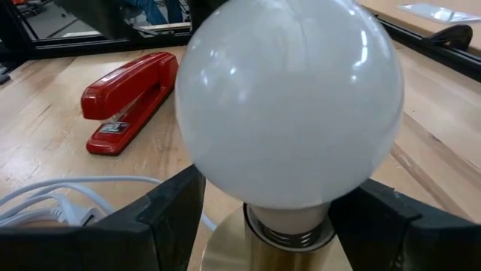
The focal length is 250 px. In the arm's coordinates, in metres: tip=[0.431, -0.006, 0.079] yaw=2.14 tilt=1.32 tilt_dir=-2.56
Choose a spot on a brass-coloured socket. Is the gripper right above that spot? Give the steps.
Brass-coloured socket: at (258, 252)
Going straight down, the gripper lands: below the image
Offset right in the image: about -0.004 m
Offset up in the image: about -0.026 m (measured in the arm's xy plane; from this camera angle, the point appears above the landing spot)
Image right, in the arm's axes = (cos(yaw), sin(yaw)) = (cos(2.14), sin(2.14)) = (-0.539, 0.842)
Image up, in the arm's axes = (-sin(yaw), cos(yaw)) = (-0.842, -0.539)
Move = offset right * image right + offset up * image up = -0.004 * (-0.539, 0.842) + (-0.026) * (-0.842, -0.539) = (0.024, 0.011) m
Target = tip + move = (0.431, -0.006) + (0.024, 0.011) = (0.455, 0.005) m
Length of the move = sqrt(0.024^2 + 0.011^2) = 0.026 m
Lined up (within 0.02 m)? 0.026 >= 0.02, so no
